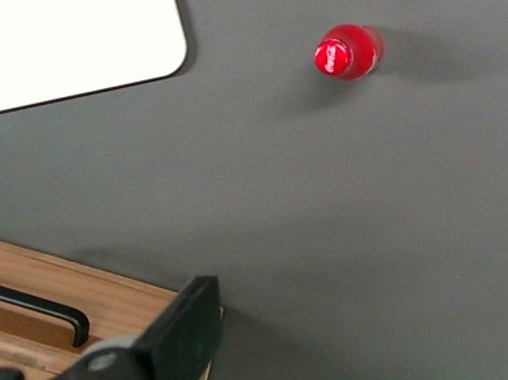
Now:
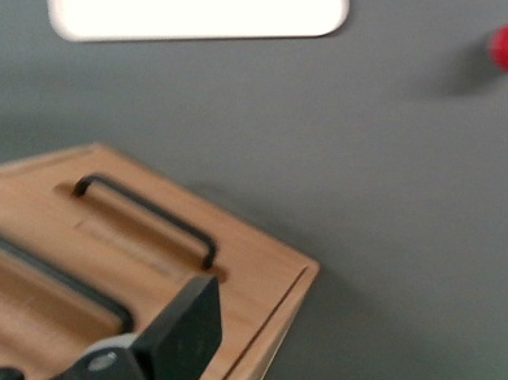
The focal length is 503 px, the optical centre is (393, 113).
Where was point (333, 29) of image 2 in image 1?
[181, 65]
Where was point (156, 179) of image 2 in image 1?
[33, 258]
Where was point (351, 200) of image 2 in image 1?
[240, 236]
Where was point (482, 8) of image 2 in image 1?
[326, 14]
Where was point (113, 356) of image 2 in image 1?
on the gripper
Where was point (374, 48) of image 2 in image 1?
[227, 77]
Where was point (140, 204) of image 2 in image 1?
out of view
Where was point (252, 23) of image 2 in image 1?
[97, 77]
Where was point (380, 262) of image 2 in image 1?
[284, 293]
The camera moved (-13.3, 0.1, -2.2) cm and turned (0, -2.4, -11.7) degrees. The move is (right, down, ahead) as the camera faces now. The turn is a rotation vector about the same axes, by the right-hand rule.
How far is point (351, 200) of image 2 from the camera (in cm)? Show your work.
Match in image 1: (240, 236)
Lens distortion: small
Corrected for the turn = (240, 236) rotated by (0, 2.4, 11.7) degrees = (241, 203)
Disparity in x = 241 − 351 = -110 px
Pixels from centre = 241 − 393 = -152 px
Depth = (focal length × move right − pixels from centre × move ahead) / disparity = (503 × (-13.3) − (-152) × (-2.2)) / (-110) = (-6689.9 − 334.4) / (-110) = -7024.3 / (-110) = 63.9 cm
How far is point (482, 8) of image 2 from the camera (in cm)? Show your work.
Match in image 1: (326, 14)
Lens distortion: small
Corrected for the turn = (326, 14) rotated by (0, 2.4, 11.7) degrees = (369, 5)
Disparity in x = 369 − 482 = -113 px
Pixels from centre = 369 − 393 = -24 px
Depth = (focal length × move right − pixels from centre × move ahead) / disparity = (503 × (-13.3) − (-24) × (-2.2)) / (-113) = (-6689.9 − 52.8) / (-113) = -6742.7 / (-113) = 59.7 cm
